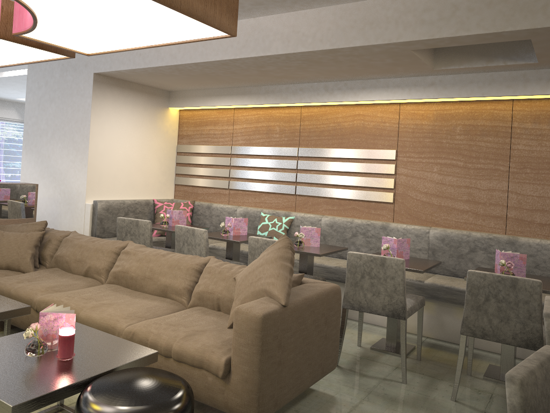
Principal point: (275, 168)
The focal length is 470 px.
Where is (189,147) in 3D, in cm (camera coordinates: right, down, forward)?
(-106, -27, 590)

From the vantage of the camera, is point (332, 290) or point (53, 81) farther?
point (53, 81)

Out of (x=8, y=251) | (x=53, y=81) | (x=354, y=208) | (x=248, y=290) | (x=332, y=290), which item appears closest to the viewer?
(x=248, y=290)

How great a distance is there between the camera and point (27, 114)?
18.4ft

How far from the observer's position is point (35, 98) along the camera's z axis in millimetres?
5526

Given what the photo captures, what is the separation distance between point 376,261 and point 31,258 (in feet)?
8.48

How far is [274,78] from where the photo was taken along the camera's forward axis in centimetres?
468

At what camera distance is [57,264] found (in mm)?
3674

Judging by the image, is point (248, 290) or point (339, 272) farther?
point (339, 272)

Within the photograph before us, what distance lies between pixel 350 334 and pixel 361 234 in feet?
3.28

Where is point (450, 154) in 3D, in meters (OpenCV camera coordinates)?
(1.57, -0.13, 4.24)

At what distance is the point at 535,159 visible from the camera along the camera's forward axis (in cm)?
388

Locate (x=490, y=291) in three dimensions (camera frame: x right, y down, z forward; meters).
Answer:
(1.20, 0.68, 2.64)

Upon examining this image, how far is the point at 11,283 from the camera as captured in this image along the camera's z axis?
324cm

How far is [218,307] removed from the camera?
2807 mm

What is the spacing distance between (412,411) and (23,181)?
4.92m

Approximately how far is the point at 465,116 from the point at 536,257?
130 cm

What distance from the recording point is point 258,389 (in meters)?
2.10

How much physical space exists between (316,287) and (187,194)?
11.7ft

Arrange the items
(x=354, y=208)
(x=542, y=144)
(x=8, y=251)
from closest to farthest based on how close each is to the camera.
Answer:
(x=8, y=251), (x=542, y=144), (x=354, y=208)

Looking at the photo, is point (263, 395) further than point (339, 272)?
No

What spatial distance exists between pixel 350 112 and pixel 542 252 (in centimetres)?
210

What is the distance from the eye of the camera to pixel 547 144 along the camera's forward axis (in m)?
3.83
